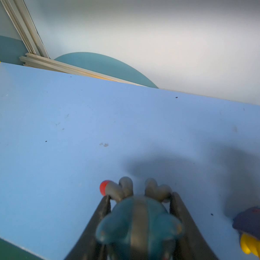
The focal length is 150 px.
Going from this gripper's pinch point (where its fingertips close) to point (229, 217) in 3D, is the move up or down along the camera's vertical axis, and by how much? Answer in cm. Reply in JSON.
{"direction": "down", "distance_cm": 1.9}

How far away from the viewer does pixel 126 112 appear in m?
0.194

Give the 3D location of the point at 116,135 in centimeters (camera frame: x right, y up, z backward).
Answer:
(-1.5, -0.6, -17.3)

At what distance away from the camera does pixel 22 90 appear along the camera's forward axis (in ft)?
0.763

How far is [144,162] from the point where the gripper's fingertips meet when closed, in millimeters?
57

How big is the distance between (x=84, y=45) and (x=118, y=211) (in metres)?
0.374

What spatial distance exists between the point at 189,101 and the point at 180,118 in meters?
0.036

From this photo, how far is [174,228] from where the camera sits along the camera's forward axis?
2.59 inches

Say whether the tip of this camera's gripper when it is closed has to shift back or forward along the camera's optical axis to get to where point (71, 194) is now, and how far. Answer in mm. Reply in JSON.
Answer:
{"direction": "forward", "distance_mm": 40}

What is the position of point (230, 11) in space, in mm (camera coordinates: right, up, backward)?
(146, 160, -197)

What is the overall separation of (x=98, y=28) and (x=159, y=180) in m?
0.312

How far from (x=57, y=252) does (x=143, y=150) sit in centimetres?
10.3

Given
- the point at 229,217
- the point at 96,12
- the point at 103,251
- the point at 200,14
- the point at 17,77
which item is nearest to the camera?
the point at 103,251

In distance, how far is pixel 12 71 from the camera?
264 mm

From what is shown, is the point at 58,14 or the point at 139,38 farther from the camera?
the point at 58,14

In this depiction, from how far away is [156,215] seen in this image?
0.071m

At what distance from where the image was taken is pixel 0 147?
0.566 ft

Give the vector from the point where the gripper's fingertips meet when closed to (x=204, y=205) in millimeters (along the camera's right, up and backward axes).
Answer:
(60, -14, -26)

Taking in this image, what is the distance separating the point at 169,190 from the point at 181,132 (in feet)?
0.295

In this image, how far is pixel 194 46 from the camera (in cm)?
24.8

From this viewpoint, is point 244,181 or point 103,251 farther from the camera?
point 244,181

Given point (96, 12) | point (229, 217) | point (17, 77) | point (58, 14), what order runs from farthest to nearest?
point (58, 14), point (96, 12), point (17, 77), point (229, 217)

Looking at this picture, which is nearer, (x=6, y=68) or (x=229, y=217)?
(x=229, y=217)

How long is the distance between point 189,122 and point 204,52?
0.490ft

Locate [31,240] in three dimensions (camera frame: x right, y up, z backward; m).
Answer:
(-0.077, -0.080, -0.121)

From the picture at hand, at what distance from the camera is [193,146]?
0.156m

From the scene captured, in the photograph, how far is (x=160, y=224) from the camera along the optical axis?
68 mm
